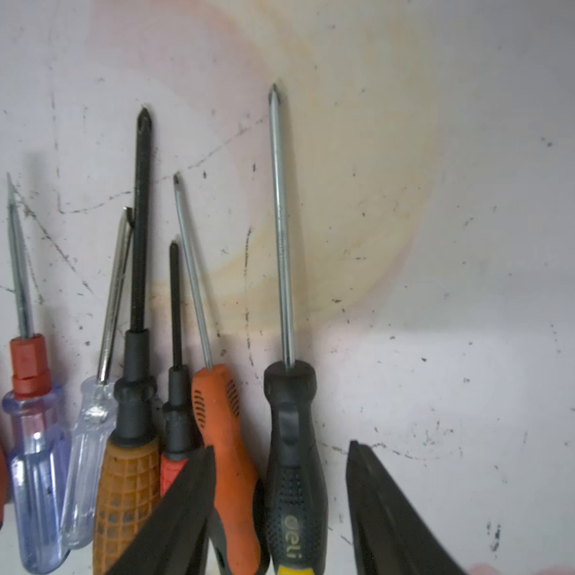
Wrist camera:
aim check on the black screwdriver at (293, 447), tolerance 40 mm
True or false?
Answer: True
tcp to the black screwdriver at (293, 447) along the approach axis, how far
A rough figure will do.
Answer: Around 22 mm
